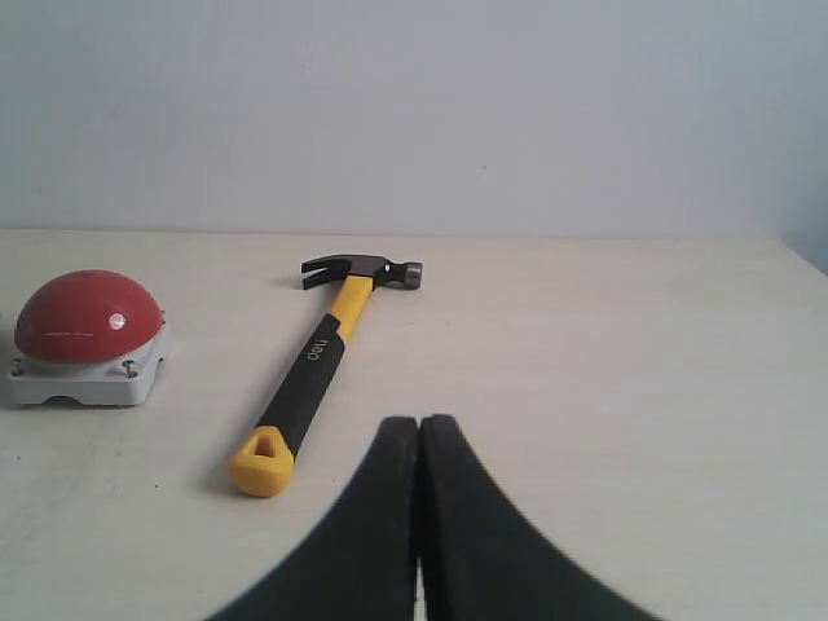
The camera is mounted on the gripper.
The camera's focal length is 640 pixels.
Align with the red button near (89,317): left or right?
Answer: left
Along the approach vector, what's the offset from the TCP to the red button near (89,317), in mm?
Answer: 272 millimetres
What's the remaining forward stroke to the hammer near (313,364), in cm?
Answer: 28.0 centimetres
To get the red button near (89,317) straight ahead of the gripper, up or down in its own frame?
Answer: down
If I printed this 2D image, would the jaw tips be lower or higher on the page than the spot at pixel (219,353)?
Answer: lower
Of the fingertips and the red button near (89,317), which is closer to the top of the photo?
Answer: the red button near (89,317)
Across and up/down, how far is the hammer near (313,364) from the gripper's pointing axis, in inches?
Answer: left 2.5 inches / down 4.9 inches
